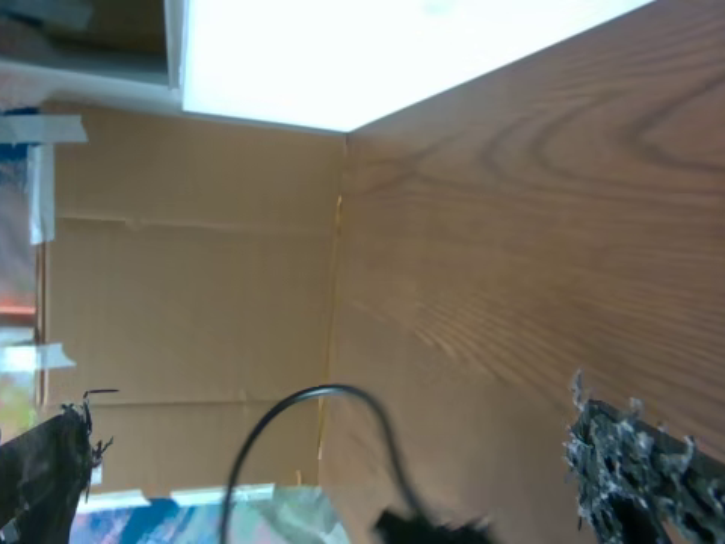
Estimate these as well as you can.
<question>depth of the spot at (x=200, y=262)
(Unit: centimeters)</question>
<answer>100 cm</answer>
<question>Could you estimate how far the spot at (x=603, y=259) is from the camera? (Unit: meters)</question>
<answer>0.44 m</answer>
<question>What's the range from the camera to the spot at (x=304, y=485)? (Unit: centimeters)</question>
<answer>115 cm</answer>
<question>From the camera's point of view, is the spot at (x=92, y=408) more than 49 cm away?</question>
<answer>Yes</answer>
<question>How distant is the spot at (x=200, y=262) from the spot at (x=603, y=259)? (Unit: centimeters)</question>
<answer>78 cm</answer>
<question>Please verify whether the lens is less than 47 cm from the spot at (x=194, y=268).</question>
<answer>No</answer>
